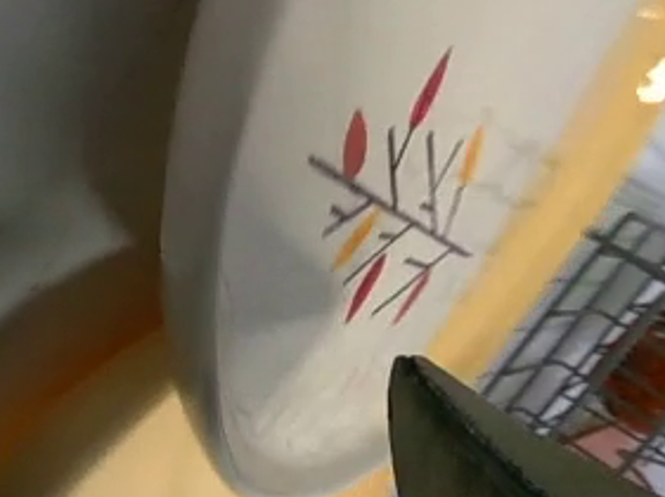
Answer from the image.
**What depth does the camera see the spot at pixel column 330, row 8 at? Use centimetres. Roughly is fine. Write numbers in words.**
twelve centimetres

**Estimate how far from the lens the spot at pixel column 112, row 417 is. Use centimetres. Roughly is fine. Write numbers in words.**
fifteen centimetres

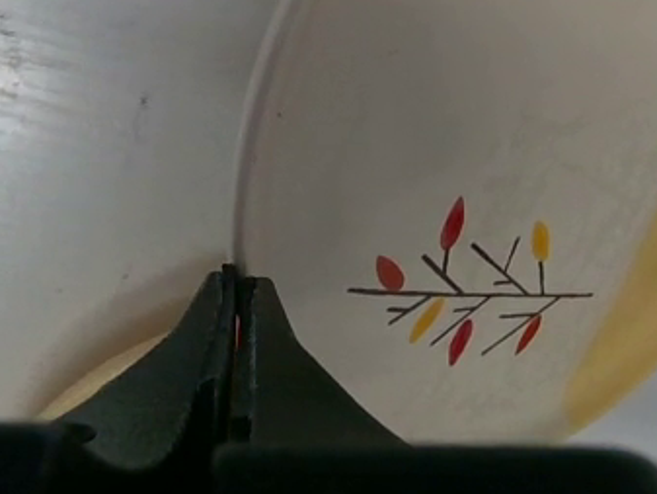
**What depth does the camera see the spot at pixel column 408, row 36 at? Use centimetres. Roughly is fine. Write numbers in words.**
nineteen centimetres

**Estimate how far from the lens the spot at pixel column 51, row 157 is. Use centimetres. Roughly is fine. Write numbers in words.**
twenty centimetres

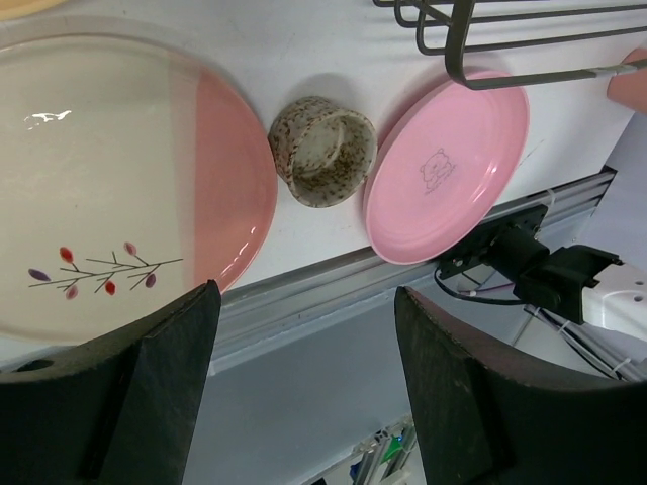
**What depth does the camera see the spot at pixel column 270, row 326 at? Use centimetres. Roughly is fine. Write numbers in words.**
forty centimetres

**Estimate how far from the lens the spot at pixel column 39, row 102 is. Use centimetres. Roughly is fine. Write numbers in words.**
nineteen centimetres

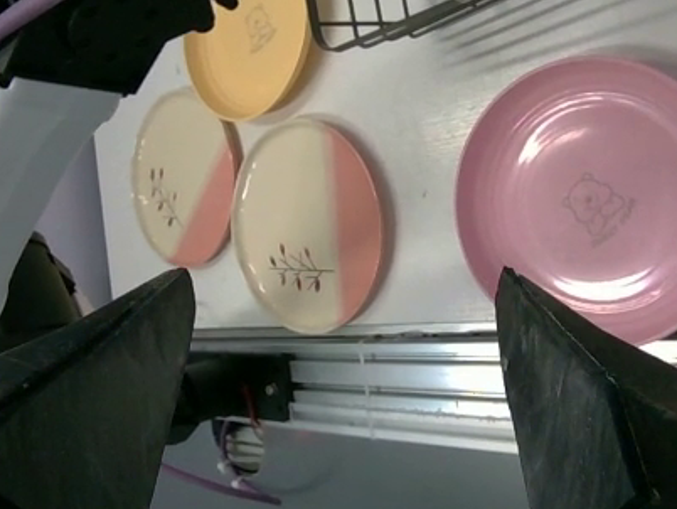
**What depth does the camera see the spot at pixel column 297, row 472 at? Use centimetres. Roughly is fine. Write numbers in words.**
seventy centimetres

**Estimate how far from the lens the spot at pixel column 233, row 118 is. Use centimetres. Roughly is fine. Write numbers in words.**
sixty-eight centimetres

